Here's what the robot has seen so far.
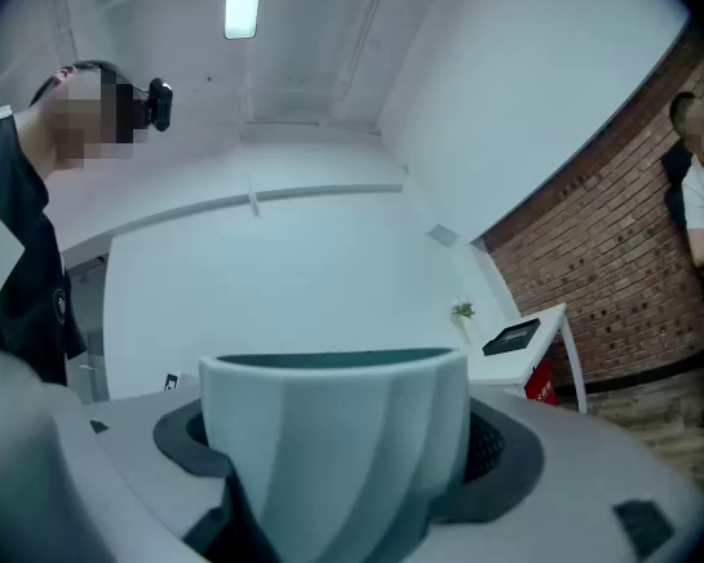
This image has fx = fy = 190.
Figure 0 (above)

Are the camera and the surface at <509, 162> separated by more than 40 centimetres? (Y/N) Y.
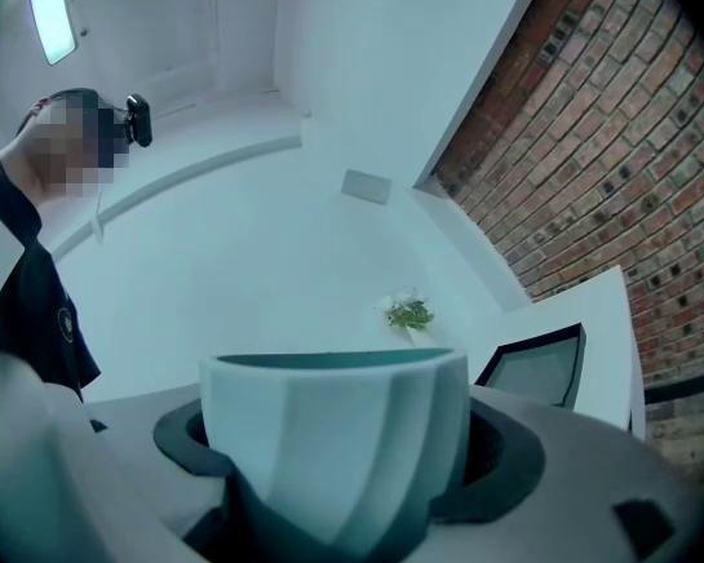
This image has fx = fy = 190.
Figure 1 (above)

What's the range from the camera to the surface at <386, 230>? Approx. 85.1 centimetres.
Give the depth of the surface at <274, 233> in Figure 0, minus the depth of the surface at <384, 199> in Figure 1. 18.9 centimetres.
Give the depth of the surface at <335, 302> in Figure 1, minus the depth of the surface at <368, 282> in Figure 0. -45.9 centimetres.
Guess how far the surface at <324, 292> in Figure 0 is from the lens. Approx. 102.3 centimetres.
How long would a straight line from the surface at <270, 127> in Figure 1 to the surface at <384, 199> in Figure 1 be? Approx. 84.0 centimetres.
